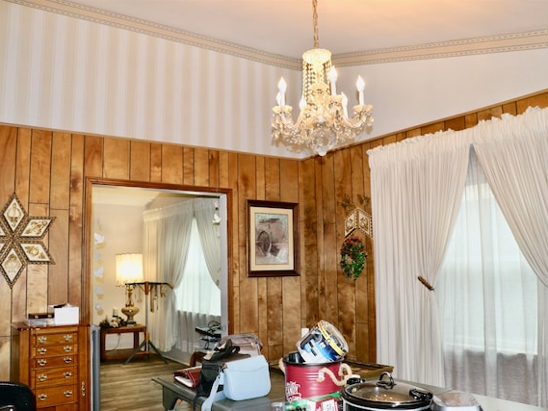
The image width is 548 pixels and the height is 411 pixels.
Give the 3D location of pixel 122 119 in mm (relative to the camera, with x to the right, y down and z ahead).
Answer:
(-1424, -807, 4948)

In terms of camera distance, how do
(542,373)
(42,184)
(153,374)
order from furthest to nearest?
(153,374), (42,184), (542,373)

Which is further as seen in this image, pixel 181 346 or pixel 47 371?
pixel 181 346

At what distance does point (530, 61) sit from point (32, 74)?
159 inches

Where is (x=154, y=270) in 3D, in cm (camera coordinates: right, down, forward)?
(-204, 112, 898)

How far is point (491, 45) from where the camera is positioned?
4213 mm

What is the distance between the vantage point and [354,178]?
5552 mm

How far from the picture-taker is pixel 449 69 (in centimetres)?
465

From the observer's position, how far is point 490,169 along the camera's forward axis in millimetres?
4197

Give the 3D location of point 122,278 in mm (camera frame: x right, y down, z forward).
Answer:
(-2488, 1205, 8646)

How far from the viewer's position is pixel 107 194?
8.83 meters

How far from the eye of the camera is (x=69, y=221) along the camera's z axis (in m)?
4.62

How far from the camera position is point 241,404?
2.17 meters

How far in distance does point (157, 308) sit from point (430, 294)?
5.52 meters

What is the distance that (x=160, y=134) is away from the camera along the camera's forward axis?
517 cm

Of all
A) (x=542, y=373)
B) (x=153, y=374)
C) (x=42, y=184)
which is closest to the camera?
(x=542, y=373)

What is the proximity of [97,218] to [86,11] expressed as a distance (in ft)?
16.0

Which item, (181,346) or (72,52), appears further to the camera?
(181,346)

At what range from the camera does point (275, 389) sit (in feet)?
8.12

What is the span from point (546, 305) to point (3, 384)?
3.53m

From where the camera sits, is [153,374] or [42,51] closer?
[42,51]

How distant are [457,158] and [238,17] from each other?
2.27 meters

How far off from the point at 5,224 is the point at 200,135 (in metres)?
2.03
